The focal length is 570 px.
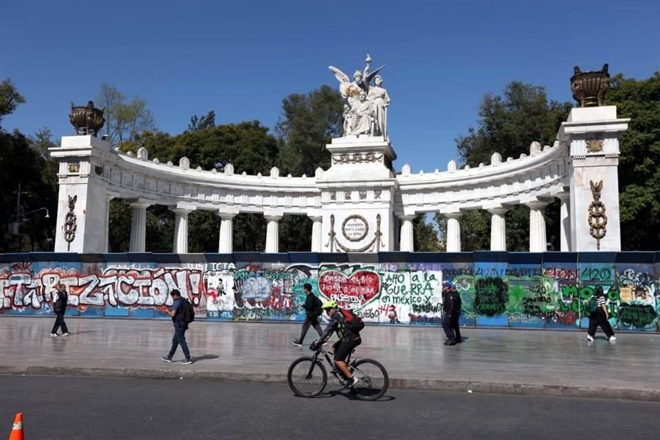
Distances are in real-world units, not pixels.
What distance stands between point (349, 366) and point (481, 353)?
6.68 m

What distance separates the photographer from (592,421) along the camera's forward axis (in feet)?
30.3

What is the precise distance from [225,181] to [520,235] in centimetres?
2717

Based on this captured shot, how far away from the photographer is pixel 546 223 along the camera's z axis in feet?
159

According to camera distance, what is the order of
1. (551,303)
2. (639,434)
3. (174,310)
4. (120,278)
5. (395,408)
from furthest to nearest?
(120,278)
(551,303)
(174,310)
(395,408)
(639,434)

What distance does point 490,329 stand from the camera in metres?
24.2

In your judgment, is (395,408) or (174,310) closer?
(395,408)

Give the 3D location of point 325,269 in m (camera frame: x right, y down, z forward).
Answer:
(-0.21, 2.33, 26.62)

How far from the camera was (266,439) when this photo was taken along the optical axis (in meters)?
8.05

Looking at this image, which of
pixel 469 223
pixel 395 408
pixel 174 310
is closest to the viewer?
pixel 395 408

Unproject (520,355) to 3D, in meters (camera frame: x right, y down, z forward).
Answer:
(5.30, 3.77, 15.90)

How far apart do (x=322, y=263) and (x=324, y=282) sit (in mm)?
866

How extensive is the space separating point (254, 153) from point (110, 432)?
186 feet

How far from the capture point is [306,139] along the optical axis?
64.4 m

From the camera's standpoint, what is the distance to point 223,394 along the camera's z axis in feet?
36.7

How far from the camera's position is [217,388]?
1185cm

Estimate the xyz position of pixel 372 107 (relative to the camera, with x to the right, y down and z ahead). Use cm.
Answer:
(307, -803, 4069)

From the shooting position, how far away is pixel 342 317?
11.1 meters

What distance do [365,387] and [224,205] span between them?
118 feet

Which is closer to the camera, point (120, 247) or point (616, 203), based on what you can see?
point (616, 203)

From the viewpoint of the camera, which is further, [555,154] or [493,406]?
[555,154]

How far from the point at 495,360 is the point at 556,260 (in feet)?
36.0

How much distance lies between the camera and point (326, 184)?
3922cm
